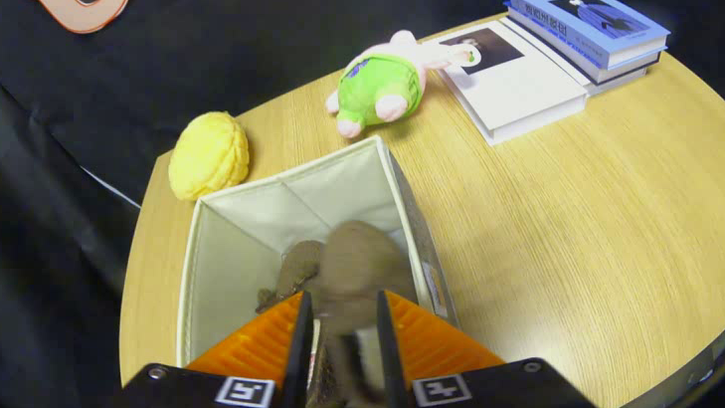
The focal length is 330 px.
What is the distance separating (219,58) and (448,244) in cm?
64.6

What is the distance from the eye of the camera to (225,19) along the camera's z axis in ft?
1.74

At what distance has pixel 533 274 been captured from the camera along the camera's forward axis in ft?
0.97

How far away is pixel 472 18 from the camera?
1.981 ft

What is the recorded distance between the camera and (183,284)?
235 mm

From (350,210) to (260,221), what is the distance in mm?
93

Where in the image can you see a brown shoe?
[356, 268]

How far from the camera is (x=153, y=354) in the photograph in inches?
15.71

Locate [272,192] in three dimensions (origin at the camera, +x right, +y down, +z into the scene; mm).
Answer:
(-80, -11, 283)

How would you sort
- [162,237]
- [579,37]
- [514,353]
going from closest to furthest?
[514,353], [579,37], [162,237]

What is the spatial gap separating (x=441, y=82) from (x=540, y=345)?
468mm

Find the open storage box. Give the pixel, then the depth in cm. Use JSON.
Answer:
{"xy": [217, 259], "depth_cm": 27.7}

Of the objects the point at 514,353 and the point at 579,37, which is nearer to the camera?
the point at 514,353

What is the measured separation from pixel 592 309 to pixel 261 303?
335mm

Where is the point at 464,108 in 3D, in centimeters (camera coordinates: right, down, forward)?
(15.3, -15.6, 44.5)

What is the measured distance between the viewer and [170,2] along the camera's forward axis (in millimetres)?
463

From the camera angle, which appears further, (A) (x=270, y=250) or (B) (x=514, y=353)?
(A) (x=270, y=250)

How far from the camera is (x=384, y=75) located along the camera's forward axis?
38.2 cm

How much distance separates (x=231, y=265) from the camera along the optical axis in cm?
29.3
